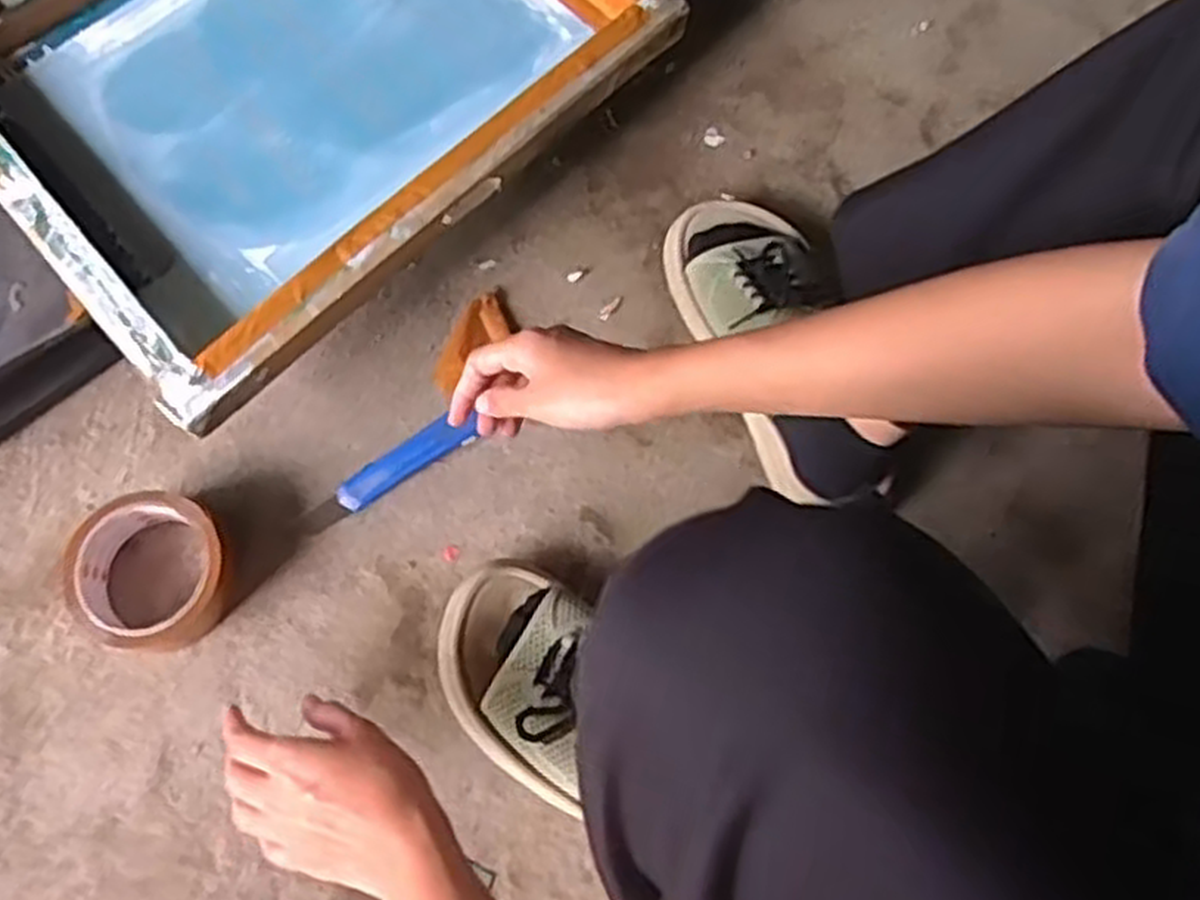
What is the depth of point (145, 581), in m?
0.586
